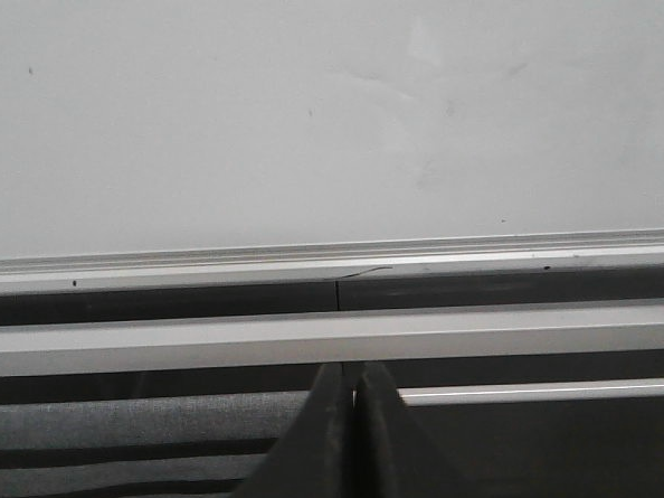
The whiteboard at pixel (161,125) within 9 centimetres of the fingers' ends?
no
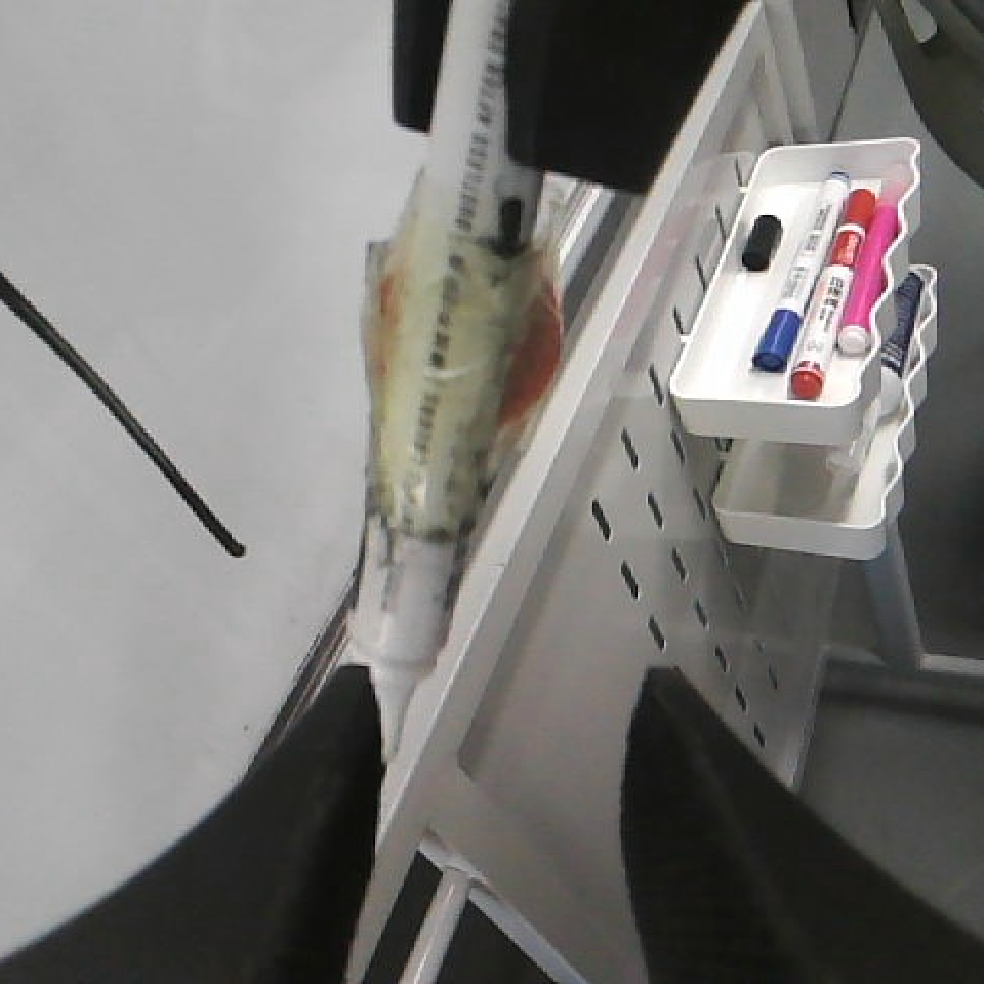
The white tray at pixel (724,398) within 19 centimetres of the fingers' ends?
no
